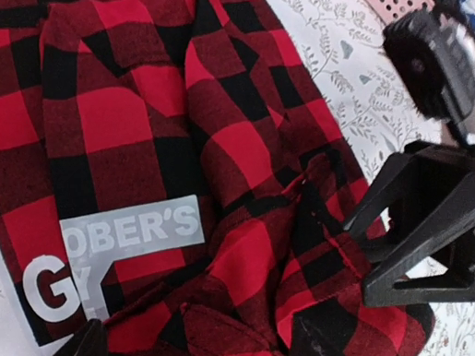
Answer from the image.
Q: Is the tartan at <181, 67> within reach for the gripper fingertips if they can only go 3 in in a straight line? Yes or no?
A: No
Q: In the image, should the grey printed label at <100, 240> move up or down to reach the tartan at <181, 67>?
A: Up
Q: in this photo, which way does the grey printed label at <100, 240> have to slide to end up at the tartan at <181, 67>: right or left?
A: Right
